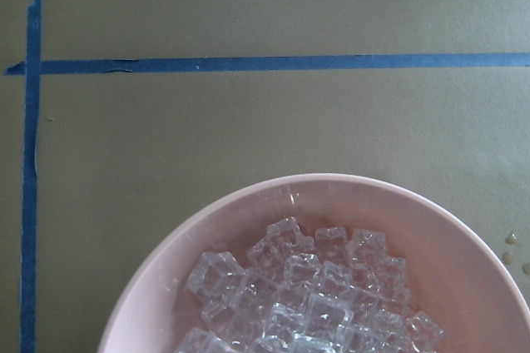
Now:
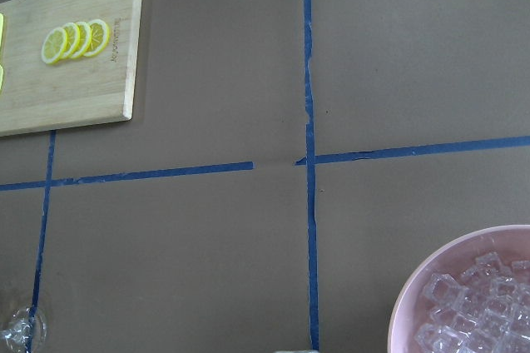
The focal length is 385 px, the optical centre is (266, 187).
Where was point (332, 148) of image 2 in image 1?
[71, 51]
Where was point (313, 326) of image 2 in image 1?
[25, 344]
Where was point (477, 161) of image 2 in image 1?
[284, 87]
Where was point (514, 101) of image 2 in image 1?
[335, 5]
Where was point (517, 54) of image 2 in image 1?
out of view
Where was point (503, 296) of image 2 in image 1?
[300, 283]
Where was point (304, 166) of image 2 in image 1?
[22, 78]
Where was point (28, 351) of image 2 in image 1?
out of view
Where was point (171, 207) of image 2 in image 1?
out of view
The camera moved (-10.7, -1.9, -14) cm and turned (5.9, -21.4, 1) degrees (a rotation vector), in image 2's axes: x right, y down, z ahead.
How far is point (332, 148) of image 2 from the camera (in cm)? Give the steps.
Same point in image 1: (71, 51)
Lens distortion: small
Without the rotation = (71, 51) rotated by (-5.9, 21.4, -1) degrees = (230, 108)
Parallax in x = 230 - 332 = -102 px
Pixels from centre = 230 - 266 = -36 px
Depth = (focal length × move right - pixels from centre × move ahead) / parallax = (385 × (-10.7) - (-36) × (-14)) / (-102) = (-4119.5 - 504) / (-102) = -4623.5 / (-102) = 45.3 cm
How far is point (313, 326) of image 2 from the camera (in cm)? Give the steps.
Same point in image 1: (25, 344)
Lens distortion: small
Without the rotation = (25, 344) rotated by (-5.9, 21.4, -1) degrees = (190, 369)
Parallax in x = 190 - 313 = -123 px
Pixels from centre = 190 - 266 = -76 px
Depth = (focal length × move right - pixels from centre × move ahead) / parallax = (385 × (-10.7) - (-76) × (-14)) / (-123) = (-4119.5 - 1064) / (-123) = -5183.5 / (-123) = 42.1 cm
